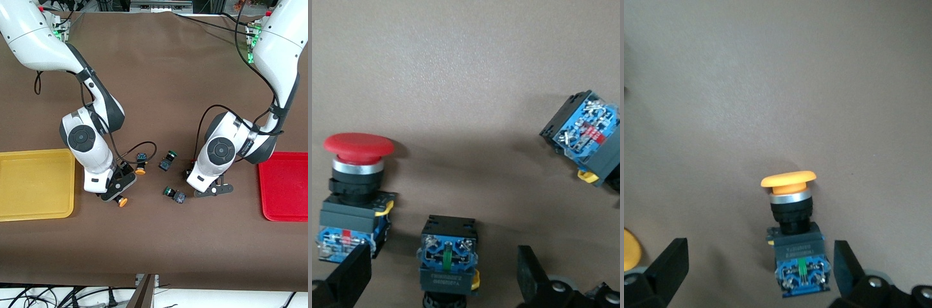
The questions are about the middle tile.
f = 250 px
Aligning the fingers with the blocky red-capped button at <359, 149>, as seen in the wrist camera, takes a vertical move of 6.8 cm up.
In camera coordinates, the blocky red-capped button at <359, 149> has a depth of 14.1 cm.
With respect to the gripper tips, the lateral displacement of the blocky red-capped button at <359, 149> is 4.7 cm to the left.
